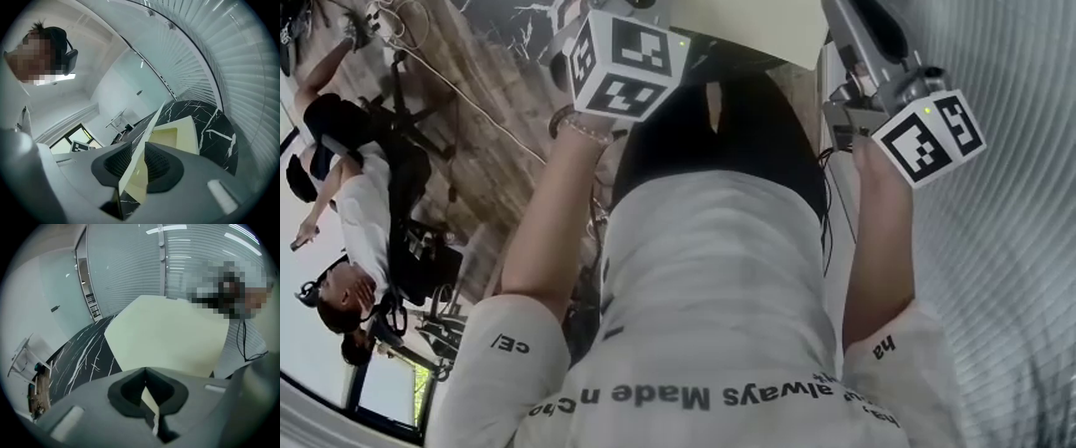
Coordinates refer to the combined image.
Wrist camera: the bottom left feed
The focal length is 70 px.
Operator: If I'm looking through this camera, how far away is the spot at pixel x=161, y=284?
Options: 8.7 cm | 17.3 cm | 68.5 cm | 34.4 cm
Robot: 34.4 cm
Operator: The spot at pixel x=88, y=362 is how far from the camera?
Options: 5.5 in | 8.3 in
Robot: 8.3 in
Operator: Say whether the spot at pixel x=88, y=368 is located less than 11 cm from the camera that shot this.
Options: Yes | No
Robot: No
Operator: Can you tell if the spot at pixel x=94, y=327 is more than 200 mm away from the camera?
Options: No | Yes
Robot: Yes
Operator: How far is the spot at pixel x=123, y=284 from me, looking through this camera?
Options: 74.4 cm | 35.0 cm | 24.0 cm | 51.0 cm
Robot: 51.0 cm
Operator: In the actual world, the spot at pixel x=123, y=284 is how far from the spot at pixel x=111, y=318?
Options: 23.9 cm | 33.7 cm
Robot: 33.7 cm
